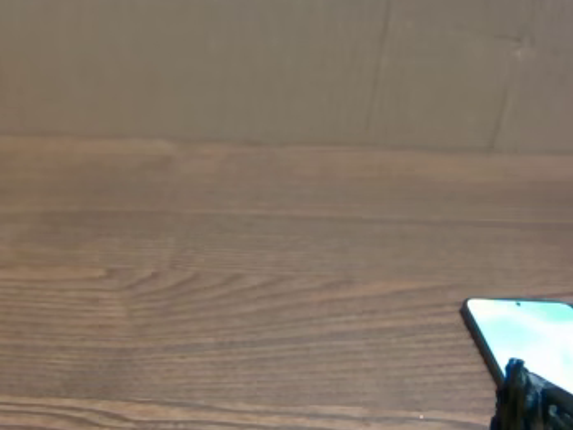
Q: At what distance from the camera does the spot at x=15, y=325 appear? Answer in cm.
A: Roughly 32.9 centimetres.
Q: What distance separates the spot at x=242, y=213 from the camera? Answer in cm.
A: Roughly 47.8 centimetres.
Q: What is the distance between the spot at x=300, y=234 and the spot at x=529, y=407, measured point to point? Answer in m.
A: Roughly 0.365 metres.
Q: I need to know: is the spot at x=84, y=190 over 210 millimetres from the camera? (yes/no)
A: Yes.
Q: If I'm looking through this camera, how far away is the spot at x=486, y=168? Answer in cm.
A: Roughly 59.9 centimetres.
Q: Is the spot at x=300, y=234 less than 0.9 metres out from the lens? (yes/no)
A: Yes.
